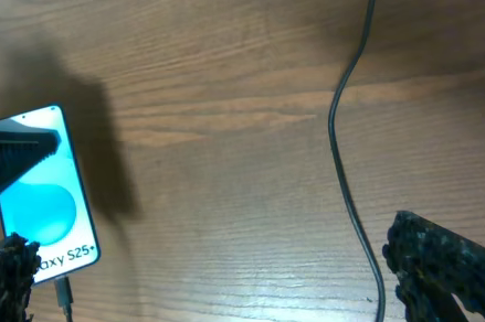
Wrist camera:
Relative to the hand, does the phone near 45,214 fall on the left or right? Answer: left
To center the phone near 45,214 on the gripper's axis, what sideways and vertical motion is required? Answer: left: 13.3 cm, down: 13.0 cm
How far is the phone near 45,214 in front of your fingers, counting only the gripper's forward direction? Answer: approx. 18.1 cm
